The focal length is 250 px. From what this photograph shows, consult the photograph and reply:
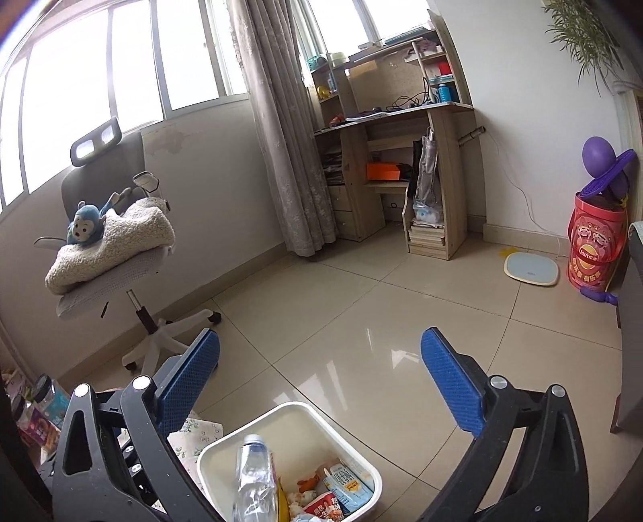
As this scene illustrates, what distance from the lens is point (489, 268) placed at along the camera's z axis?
2.975 feet

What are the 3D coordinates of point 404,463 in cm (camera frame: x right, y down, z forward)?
(18.6, 45.0, 39.4)

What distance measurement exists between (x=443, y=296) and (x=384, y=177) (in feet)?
2.622

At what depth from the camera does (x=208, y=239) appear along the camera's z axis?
4.297 feet

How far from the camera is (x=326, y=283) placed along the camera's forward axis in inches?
46.94

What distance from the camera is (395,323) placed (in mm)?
826

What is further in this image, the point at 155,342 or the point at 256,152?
the point at 256,152

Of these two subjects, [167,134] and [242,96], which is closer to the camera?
[167,134]

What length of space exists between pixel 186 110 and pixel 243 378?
4.520ft

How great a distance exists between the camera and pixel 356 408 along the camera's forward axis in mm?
573

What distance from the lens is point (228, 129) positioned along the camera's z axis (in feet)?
4.072

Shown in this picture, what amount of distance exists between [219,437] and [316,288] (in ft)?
2.758

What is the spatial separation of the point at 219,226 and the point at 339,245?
2.420ft

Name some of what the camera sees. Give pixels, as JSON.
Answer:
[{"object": "red drum", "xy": [595, 249]}, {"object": "bottle", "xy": [253, 474]}, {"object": "carton", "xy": [348, 484]}]

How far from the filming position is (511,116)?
70.8 cm

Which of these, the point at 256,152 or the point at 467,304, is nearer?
the point at 467,304

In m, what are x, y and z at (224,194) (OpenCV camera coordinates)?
(-0.559, -0.390, 1.320)

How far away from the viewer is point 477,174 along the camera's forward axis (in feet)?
3.381
